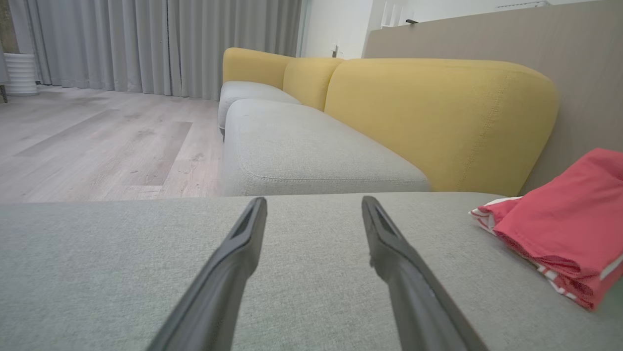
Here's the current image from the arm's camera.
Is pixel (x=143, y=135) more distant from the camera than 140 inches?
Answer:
nope
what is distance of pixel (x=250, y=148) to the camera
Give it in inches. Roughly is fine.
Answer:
approx. 26 inches
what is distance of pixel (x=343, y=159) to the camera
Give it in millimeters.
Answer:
approx. 644 millimeters
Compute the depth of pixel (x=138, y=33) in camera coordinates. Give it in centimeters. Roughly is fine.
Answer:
approx. 277 centimeters
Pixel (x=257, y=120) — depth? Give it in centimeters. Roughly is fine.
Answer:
approx. 89 centimeters
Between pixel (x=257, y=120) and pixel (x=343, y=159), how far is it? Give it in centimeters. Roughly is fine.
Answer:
approx. 41 centimeters
